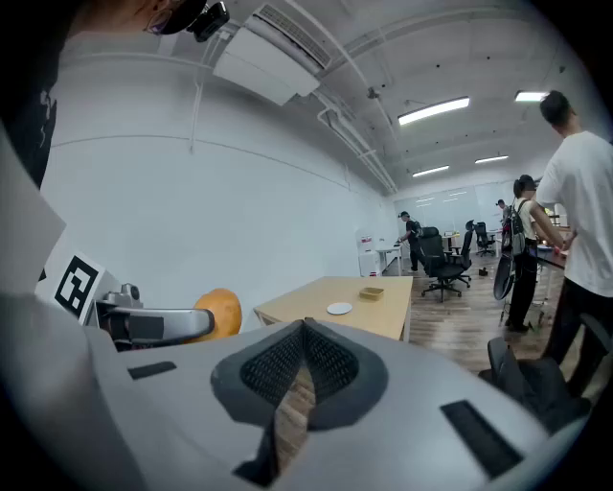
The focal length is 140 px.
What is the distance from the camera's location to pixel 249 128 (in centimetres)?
113.4

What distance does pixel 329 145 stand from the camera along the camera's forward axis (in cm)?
224.8

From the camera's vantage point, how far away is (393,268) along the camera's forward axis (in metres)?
3.799

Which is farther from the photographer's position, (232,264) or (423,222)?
(423,222)

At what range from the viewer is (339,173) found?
236.9 centimetres

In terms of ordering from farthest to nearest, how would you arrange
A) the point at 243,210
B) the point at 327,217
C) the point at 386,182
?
the point at 386,182
the point at 327,217
the point at 243,210

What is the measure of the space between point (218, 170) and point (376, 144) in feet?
13.040

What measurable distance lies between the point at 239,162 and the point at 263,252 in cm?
80.0

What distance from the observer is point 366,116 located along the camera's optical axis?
7.451ft

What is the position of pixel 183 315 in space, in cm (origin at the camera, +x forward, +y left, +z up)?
(9.3, 10.4, -5.9)

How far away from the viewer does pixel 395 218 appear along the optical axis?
16.003 feet

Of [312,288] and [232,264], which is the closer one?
[232,264]

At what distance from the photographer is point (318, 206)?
1.795 m

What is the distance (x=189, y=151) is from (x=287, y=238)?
1.091 metres

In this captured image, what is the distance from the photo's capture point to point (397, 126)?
2425 millimetres

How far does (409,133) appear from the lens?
2.658 m

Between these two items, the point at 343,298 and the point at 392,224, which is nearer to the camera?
the point at 343,298

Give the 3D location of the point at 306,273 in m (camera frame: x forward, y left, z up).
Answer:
(1.523, -0.005, -0.296)

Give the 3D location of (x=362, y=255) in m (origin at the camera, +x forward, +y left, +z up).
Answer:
(2.463, -0.993, -0.169)

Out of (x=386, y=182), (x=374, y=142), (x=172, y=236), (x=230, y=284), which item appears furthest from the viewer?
(x=386, y=182)

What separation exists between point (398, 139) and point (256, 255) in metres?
4.480

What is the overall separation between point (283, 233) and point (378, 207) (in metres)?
3.747

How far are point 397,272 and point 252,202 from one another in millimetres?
3778
